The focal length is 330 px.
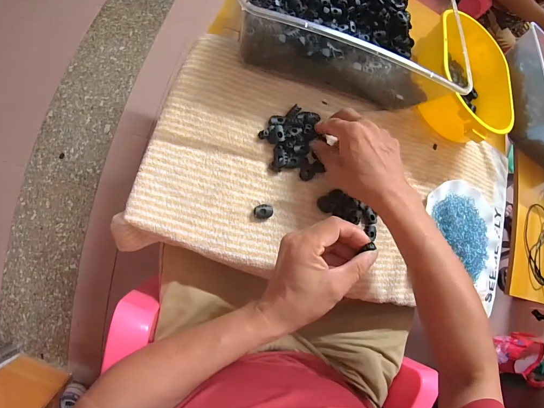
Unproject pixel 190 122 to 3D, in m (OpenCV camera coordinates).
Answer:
(-0.101, -0.101, 0.393)

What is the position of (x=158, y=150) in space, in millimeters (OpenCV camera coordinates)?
(-136, -64, 378)

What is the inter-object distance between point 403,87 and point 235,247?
316 millimetres

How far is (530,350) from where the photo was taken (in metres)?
0.912

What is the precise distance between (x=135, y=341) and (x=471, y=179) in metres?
0.572

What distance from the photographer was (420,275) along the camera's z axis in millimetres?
328

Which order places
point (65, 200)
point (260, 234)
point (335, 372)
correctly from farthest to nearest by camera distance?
1. point (65, 200)
2. point (335, 372)
3. point (260, 234)

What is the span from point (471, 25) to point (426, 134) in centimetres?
26.7

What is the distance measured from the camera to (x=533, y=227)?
564mm

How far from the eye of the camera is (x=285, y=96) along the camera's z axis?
1.402 ft

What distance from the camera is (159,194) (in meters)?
0.370

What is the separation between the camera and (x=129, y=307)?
35.6 centimetres

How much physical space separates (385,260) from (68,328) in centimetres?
80.2

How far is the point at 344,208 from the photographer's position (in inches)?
16.78

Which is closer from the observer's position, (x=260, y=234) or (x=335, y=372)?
(x=260, y=234)

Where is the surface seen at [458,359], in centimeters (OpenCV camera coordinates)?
(20.4, 17.2, 29.5)

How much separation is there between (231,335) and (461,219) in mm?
369

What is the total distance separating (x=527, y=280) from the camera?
21.34 inches

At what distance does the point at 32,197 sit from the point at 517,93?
1231 millimetres

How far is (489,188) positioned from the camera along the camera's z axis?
0.518m

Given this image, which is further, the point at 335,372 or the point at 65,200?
the point at 65,200

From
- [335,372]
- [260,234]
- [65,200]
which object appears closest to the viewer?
[260,234]
